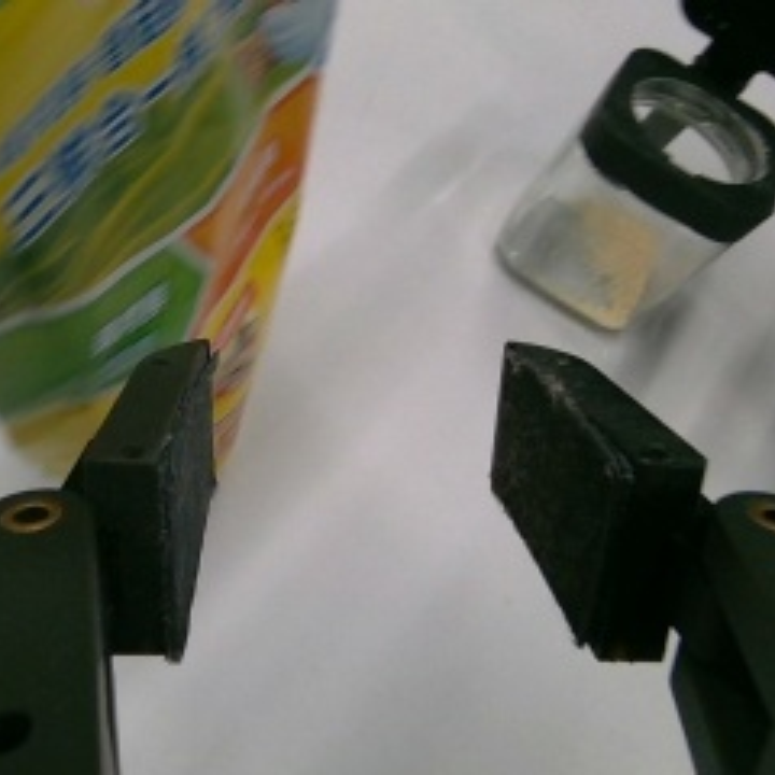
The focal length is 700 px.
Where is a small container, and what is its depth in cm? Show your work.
Location: (660, 185)
Endpoints: (569, 142), (715, 253)
Span in pixels = sqrt((715 - 569)^2 + (253 - 142)^2) = 183 px
True span: about 6.8 cm
Distance from the camera = focal length * true span / span in pixels = 700 * 6.8 / 183 = 26.0 cm
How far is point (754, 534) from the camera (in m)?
0.066
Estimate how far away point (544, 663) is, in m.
0.235
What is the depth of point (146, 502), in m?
0.073
